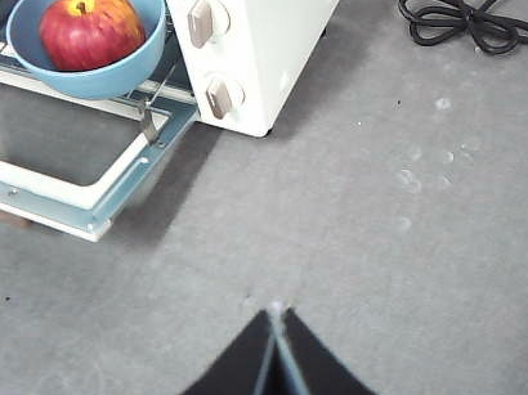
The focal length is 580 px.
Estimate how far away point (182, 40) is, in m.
0.445
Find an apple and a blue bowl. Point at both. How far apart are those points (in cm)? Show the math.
Apple: at (92, 27), depth ≈ 41.9 cm
Blue bowl: at (108, 81), depth ≈ 41.4 cm
Gap in the image plane ≈ 4.2 cm
Depth gap = 41.9 - 41.4 = 0.5 cm
Straight-line distance = sqrt(gap in the image plane^2 + depth gap^2) = sqrt(4.2^2 + 0.5^2) = 4.2 cm
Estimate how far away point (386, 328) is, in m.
0.437
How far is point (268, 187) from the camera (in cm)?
51.7
